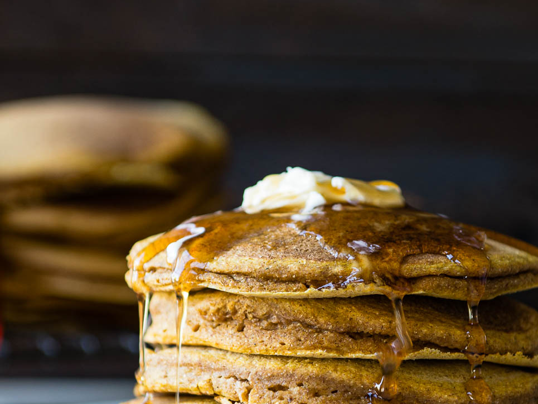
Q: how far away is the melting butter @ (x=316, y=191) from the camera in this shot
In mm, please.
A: Approx. 428 millimeters.
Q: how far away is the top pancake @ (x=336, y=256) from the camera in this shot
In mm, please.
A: Approx. 392 millimeters.
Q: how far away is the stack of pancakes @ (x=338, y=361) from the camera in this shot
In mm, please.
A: Approx. 398 millimeters.
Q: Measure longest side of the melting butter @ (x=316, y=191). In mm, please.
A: Approx. 43 millimeters.
